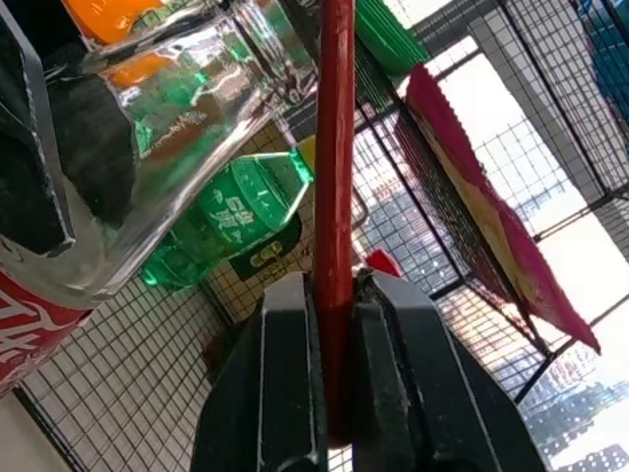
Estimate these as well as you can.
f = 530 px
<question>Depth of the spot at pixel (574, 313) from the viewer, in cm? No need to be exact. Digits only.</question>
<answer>26</answer>
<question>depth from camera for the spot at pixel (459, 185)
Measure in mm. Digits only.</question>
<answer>273</answer>
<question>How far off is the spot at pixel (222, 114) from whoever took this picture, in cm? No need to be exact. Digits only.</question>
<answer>12</answer>
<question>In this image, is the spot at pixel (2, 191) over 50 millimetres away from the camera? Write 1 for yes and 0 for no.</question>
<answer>1</answer>
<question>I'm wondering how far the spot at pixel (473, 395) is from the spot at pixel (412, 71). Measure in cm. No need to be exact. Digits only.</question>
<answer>21</answer>
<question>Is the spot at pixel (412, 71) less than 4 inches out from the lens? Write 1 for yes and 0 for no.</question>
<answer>0</answer>
